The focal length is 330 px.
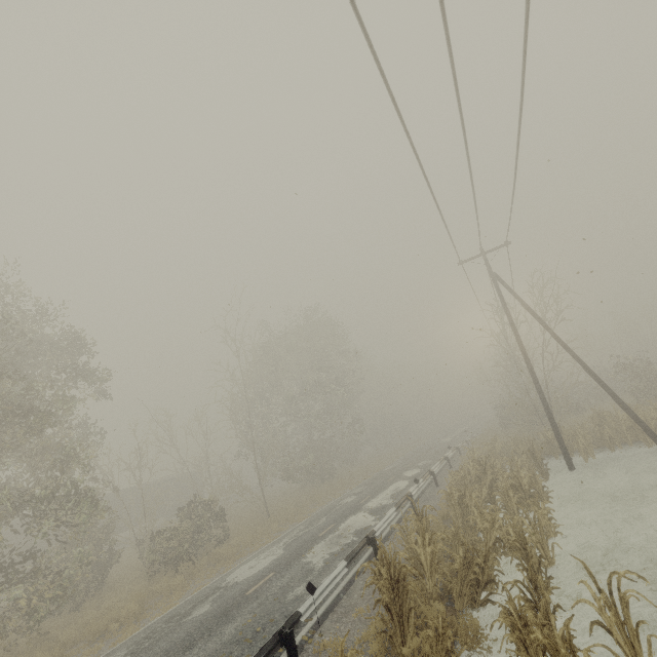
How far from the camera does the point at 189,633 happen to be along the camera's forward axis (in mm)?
9750

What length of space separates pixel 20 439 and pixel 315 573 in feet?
37.4

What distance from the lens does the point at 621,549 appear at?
9.01m

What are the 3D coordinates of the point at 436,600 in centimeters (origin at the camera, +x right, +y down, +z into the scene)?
(265, 663, 802)

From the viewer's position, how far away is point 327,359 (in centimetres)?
3444

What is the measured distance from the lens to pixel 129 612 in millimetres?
13164

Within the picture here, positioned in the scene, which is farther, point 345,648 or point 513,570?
point 513,570

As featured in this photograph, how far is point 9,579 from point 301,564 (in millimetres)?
10382

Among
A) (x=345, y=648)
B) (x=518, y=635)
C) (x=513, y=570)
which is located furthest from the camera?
(x=513, y=570)

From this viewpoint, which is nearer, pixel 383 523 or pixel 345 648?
pixel 345 648

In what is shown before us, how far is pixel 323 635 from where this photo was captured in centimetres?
812

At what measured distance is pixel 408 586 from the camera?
21.2 feet

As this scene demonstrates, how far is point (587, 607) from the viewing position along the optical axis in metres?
7.34

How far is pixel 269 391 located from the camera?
3459cm

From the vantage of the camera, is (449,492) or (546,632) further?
(449,492)

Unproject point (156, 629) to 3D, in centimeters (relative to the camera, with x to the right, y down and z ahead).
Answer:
(-570, 999, 1089)

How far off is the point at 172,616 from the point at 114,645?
1.86 meters

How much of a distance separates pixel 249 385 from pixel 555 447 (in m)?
27.1

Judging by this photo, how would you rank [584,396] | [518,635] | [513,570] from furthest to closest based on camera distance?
[584,396], [513,570], [518,635]

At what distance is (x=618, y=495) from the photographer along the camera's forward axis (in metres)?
12.2
